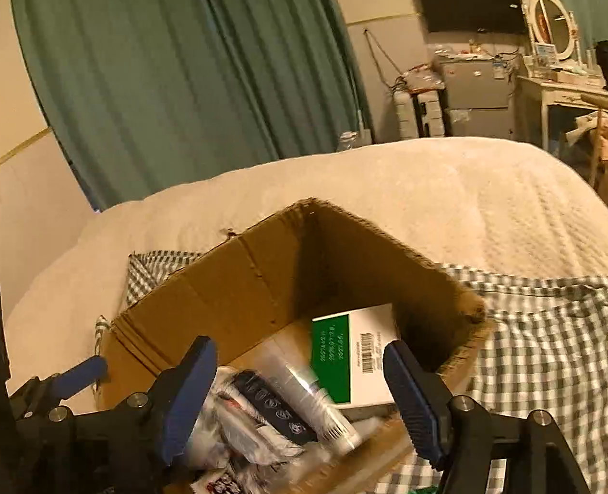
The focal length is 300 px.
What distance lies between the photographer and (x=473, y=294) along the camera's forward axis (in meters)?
0.161

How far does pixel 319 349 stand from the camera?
23.9 cm

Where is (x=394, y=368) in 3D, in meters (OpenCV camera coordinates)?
(0.035, 0.046, 0.103)

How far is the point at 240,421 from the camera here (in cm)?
17.8

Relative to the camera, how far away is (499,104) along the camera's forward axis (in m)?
1.340

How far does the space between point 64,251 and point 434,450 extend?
46.23 inches

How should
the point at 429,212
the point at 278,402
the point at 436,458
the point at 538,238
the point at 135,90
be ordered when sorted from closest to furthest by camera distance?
the point at 436,458 < the point at 278,402 < the point at 538,238 < the point at 429,212 < the point at 135,90

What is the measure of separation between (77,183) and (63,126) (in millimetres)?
266

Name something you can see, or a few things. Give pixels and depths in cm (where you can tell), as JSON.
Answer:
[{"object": "white tube", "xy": [319, 398], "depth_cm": 19.1}, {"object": "cream quilt", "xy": [444, 193], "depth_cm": 41.5}, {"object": "green-and-white carton", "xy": [358, 355], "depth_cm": 21.8}, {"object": "grey-and-white checked cloth", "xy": [564, 365]}, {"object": "open cardboard box", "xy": [252, 278], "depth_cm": 32.0}]

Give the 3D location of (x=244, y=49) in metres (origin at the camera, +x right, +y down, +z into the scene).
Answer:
(-0.459, -1.567, 1.927)

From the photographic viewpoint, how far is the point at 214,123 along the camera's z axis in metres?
1.830

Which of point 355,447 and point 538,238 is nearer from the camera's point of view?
point 355,447

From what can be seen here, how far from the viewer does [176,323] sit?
0.957ft

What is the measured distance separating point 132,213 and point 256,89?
1.797 m

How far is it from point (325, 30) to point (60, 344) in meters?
2.264

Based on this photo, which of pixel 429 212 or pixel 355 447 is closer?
pixel 355 447

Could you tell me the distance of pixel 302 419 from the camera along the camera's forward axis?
18.8 cm

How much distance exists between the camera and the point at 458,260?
0.343 m
